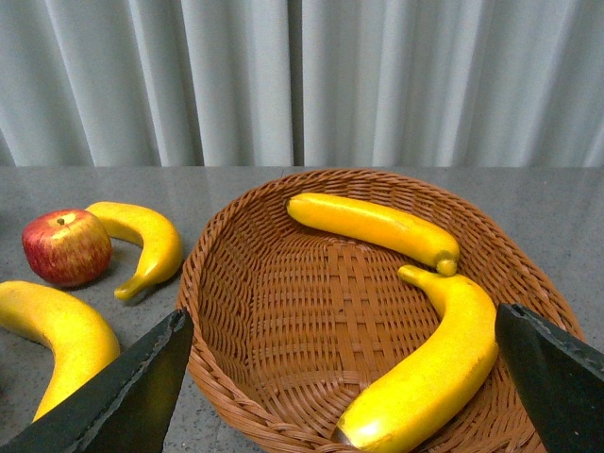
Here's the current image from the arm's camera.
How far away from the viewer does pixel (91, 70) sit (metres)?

Pixel (91, 70) sits about 0.575 m away.

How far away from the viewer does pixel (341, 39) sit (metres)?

Pixel (341, 39) sits about 0.567 m away.

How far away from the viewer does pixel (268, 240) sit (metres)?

Pixel (268, 240) sits about 0.397 m away.

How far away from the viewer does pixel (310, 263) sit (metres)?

Pixel (310, 263) sits about 0.376 m away.

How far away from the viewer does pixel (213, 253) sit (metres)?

Pixel (213, 253) sits about 0.310 m away.

